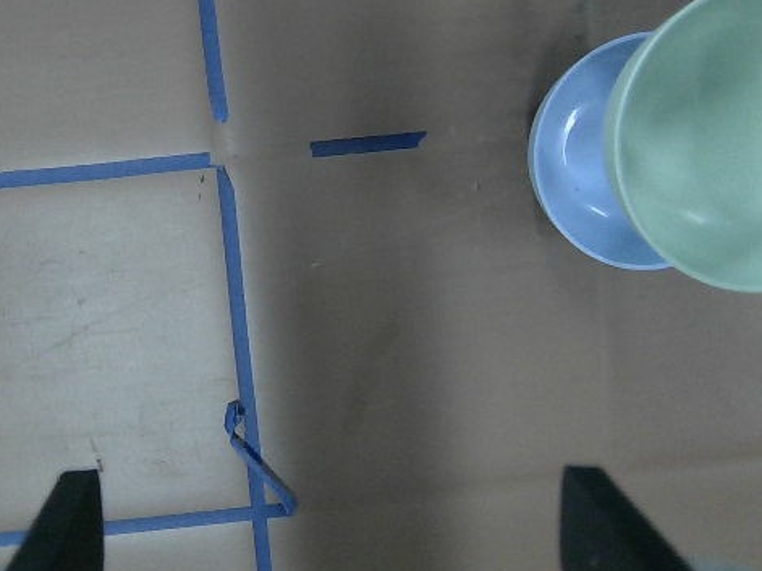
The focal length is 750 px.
[request] Along the approach direction, how far must the gripper still advance to reach the blue bowl @ (581, 204)? Tell me briefly.
[reply] Something like 30.8 cm.
[request] need to line the fingers up with the blue bowl @ (581, 204), which way, left or right? Tell me briefly.
[reply] I'm going with right.
